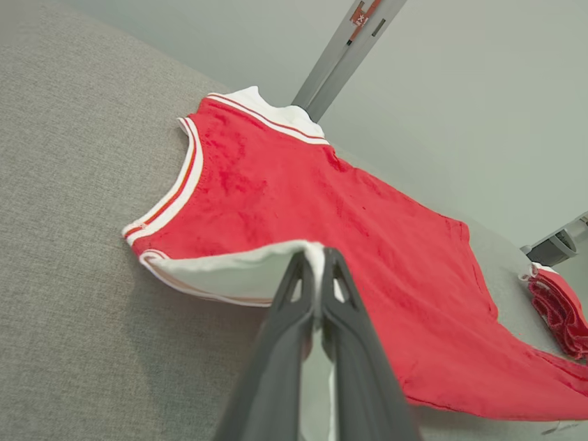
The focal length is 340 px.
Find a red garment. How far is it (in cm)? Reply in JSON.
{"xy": [556, 301], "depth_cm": 51.4}
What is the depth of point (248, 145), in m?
0.344
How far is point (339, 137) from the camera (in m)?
0.820
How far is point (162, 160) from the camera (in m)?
0.285
